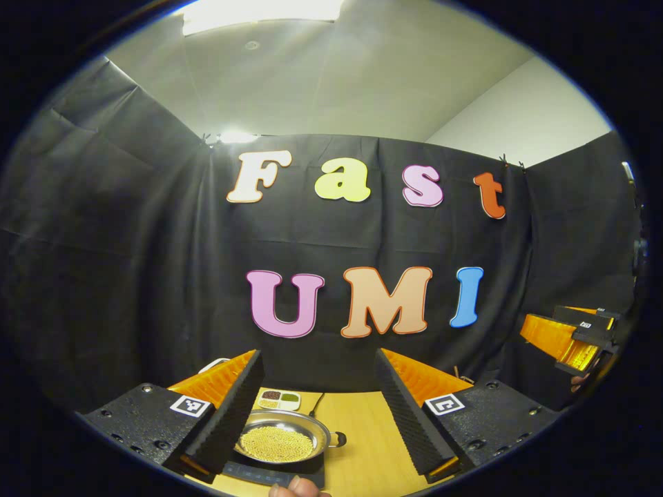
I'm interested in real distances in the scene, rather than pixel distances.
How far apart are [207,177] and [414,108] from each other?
1616 mm

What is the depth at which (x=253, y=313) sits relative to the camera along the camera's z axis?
767 millimetres

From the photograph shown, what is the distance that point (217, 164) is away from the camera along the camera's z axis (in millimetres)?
928

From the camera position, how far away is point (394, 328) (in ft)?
2.47

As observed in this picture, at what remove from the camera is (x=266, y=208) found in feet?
2.78

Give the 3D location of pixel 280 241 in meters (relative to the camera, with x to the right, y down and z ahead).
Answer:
(-0.193, -0.031, 0.812)

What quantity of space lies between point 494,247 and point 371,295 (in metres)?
0.64

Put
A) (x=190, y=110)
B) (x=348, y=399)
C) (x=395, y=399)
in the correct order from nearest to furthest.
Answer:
(x=395, y=399) < (x=348, y=399) < (x=190, y=110)

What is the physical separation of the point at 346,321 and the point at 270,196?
63.4 centimetres

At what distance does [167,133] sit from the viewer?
63.3cm

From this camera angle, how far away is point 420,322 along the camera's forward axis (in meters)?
0.76

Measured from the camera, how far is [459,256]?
793mm

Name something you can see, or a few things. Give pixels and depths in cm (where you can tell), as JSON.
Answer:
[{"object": "dark cooktop", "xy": [277, 474]}, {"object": "small divided dish", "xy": [279, 399], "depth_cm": 64.1}]

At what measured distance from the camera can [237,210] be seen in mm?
858

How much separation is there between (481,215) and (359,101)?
1.28 meters

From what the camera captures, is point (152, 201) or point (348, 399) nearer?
point (152, 201)

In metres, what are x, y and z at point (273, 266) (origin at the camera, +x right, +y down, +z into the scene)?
(-0.213, 0.077, 0.794)

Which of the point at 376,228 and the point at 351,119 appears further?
the point at 351,119
